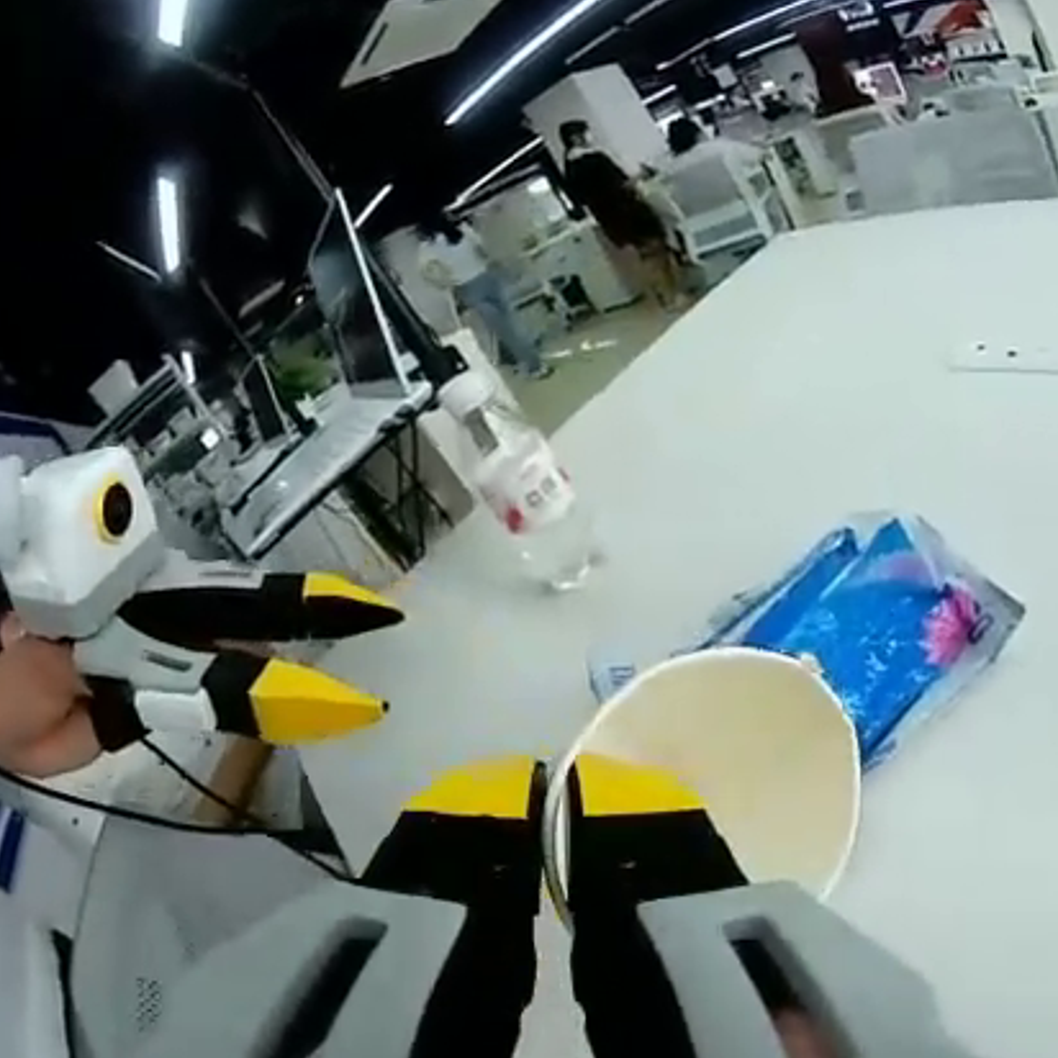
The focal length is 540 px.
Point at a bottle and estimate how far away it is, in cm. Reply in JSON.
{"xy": [522, 484], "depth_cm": 36.2}
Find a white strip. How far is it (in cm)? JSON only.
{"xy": [476, 93], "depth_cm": 384.2}
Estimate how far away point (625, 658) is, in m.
0.33
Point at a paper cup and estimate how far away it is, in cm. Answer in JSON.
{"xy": [745, 722], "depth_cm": 10.8}
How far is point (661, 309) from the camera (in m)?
3.73
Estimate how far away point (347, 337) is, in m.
0.70
